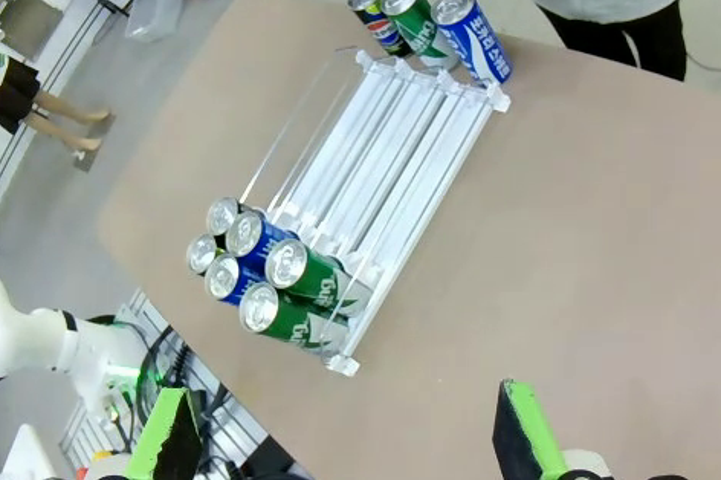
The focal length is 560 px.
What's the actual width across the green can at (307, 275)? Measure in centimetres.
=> 5.3 cm
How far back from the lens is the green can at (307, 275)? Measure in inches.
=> 21.6 in
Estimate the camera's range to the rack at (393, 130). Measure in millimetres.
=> 722 mm
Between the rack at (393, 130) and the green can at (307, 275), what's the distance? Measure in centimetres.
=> 26.4 cm
